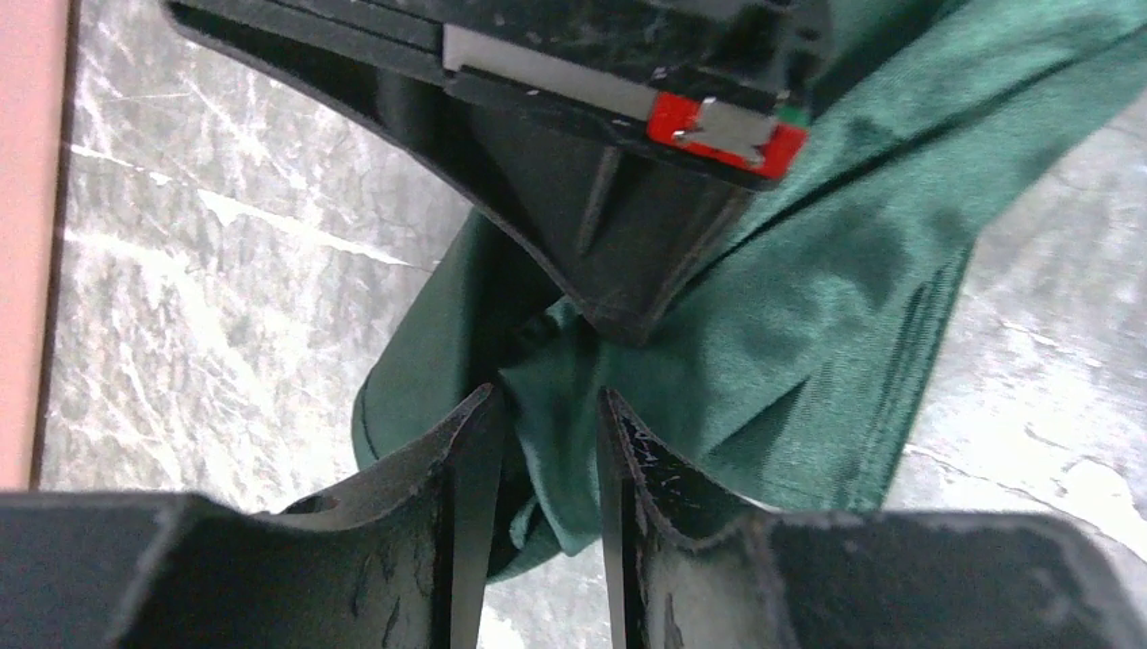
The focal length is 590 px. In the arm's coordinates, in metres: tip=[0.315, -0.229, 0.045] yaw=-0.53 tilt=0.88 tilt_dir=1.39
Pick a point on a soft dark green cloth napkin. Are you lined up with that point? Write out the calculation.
Soft dark green cloth napkin: pixel (774, 379)
Going straight down, the gripper lands at: (574, 385)
Gap right in the picture ≈ 0.053 m
Gap up in the picture ≈ 0.005 m
Picture right, in the arm's axes = (cos(yaw), sin(yaw)) = (cos(-0.53), sin(-0.53)) = (0.863, -0.506)
Picture up, in the arm's axes = (-sin(yaw), cos(yaw)) = (0.506, 0.863)
Move = gap right × picture right + gap up × picture up = 0.053 × (0.863, -0.506) + 0.005 × (0.506, 0.863) = (0.048, -0.023) m
Goal = tip + move = (0.315, -0.229) + (0.048, -0.023) = (0.363, -0.252) m
Length of the move = √(0.048² + (-0.023)²) = 0.053 m
Lined up (within 0.02 m)? 0.053 ≥ 0.02, so no
